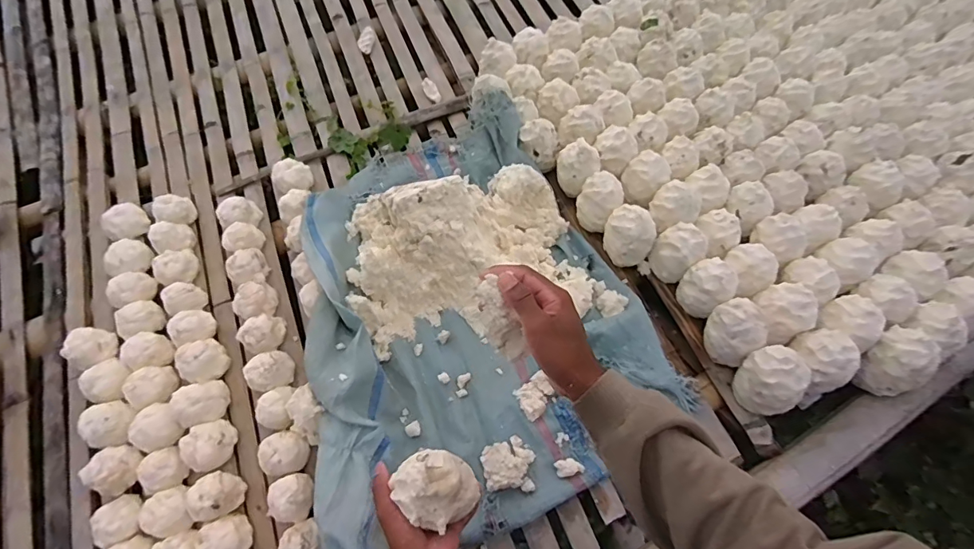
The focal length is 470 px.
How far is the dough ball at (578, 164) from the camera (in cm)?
93.4
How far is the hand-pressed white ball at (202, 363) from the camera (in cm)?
79.7
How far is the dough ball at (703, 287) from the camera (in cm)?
81.2
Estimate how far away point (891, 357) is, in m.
0.72
